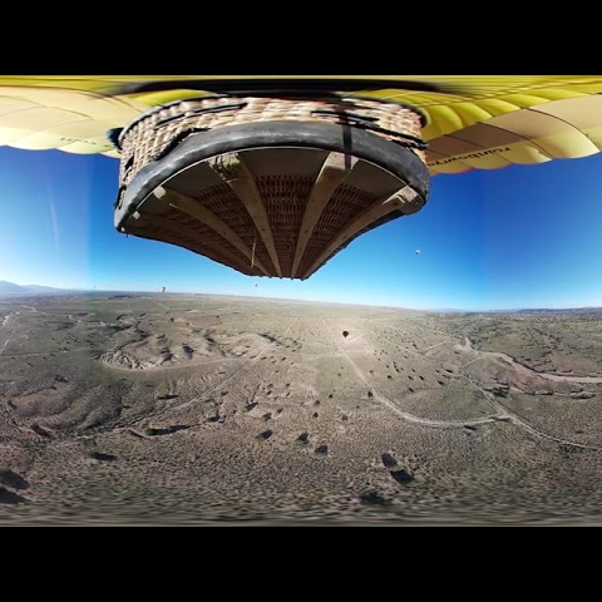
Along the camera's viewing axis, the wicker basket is 2.37 m out.
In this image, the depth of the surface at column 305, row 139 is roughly 2.18 m.
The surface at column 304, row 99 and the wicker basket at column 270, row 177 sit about 0.43 m from each other.
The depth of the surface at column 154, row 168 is 2.25 m.
